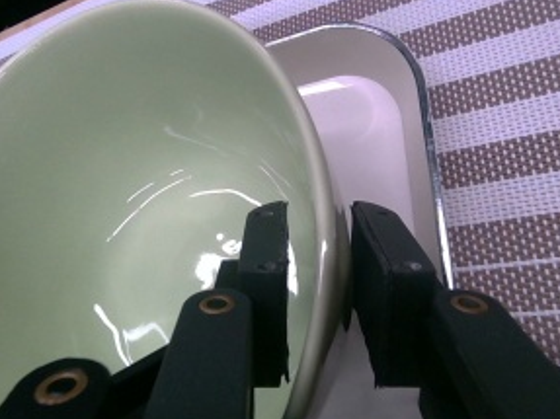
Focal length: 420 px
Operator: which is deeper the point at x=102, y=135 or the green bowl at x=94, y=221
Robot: The green bowl at x=94, y=221, I'd say.
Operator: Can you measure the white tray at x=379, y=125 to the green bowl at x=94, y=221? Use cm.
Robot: Estimated: 10.3 cm.
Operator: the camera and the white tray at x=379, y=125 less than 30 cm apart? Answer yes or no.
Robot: yes
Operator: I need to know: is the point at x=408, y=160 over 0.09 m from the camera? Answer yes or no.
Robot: yes
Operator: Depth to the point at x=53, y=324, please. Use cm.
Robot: 13.7 cm from the camera.
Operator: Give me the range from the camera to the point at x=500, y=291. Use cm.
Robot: The point at x=500, y=291 sits about 11.0 cm away.
